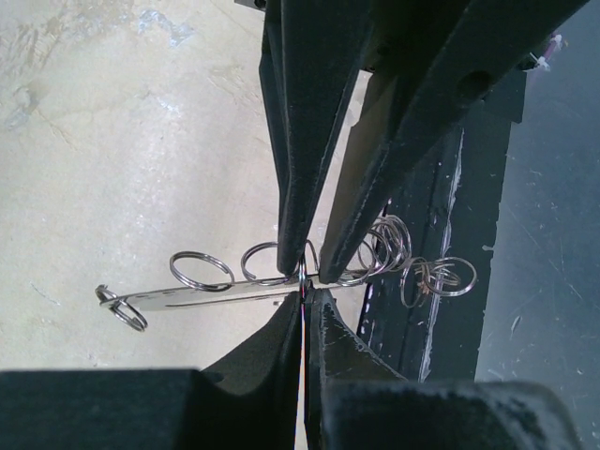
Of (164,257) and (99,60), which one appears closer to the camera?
(164,257)

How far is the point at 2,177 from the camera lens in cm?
38.3

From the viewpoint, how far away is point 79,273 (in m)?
0.365

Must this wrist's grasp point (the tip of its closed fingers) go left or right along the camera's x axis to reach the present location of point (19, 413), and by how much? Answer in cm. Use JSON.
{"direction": "left", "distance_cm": 2.6}

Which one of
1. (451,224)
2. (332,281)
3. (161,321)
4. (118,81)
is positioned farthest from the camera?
(118,81)

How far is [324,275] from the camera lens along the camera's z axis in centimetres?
13.3

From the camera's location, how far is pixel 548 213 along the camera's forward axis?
0.390 metres

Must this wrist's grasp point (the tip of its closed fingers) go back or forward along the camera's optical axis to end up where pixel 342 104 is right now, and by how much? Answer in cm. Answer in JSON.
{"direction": "back", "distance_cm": 5.2}

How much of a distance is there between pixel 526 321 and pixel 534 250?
7.0 cm

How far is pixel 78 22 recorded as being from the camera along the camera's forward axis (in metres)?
0.425

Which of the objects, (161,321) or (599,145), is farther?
(599,145)

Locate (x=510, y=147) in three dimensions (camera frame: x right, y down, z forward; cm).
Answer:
(22.1, -8.1, 40.5)

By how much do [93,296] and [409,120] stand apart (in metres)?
0.345

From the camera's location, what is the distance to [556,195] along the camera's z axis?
0.395 m

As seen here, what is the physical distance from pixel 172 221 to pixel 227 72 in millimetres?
163

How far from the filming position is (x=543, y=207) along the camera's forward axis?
39.1cm

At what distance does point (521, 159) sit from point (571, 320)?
6.59 inches

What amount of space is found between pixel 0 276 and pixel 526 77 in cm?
55.2

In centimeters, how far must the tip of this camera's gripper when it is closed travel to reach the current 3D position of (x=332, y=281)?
1.8

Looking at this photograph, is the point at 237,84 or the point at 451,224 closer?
the point at 451,224

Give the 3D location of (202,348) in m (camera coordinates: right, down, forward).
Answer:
(-0.084, 0.106, 0.353)

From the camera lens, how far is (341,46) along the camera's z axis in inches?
3.33

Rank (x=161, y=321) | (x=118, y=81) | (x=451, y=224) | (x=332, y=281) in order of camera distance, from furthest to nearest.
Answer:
1. (x=118, y=81)
2. (x=451, y=224)
3. (x=161, y=321)
4. (x=332, y=281)

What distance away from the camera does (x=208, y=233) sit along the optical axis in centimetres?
37.7

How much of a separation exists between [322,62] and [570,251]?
15.81 inches

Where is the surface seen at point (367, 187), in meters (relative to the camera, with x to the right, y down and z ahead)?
(0.019, -0.010, 0.111)

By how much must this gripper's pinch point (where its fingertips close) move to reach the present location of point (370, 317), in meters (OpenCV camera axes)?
(0.061, 0.059, 0.215)
